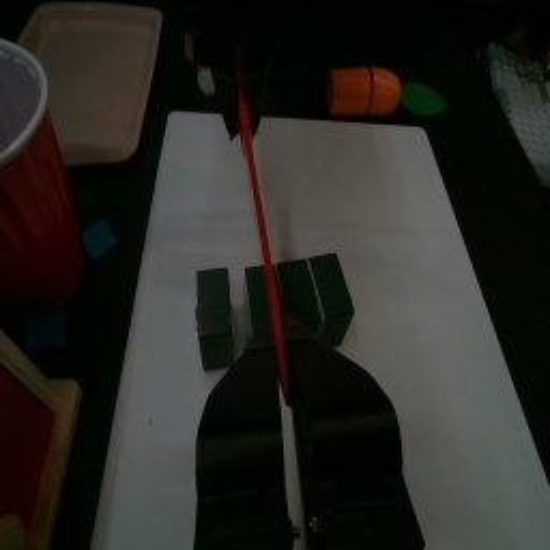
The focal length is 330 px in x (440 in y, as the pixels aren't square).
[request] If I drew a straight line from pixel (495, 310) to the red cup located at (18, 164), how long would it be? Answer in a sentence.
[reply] My estimate is 33.0 centimetres.
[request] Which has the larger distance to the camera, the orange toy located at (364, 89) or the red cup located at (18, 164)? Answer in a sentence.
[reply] It would be the orange toy.
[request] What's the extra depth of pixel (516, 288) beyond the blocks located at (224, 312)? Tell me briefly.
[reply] 7.5 centimetres farther.
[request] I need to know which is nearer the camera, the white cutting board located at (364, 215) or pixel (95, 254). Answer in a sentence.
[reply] Pixel (95, 254) is closest.
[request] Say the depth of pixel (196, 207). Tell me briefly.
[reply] Roughly 28.5 centimetres.
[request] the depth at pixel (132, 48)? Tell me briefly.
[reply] 38.0 centimetres.
